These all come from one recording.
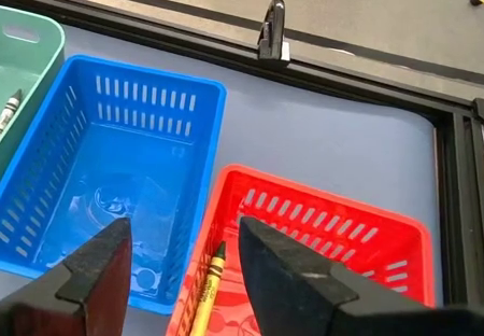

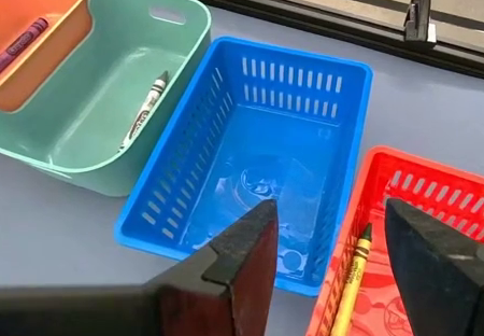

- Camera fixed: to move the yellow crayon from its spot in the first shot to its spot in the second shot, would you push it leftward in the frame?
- no
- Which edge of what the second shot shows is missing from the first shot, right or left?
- left
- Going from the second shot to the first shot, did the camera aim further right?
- yes
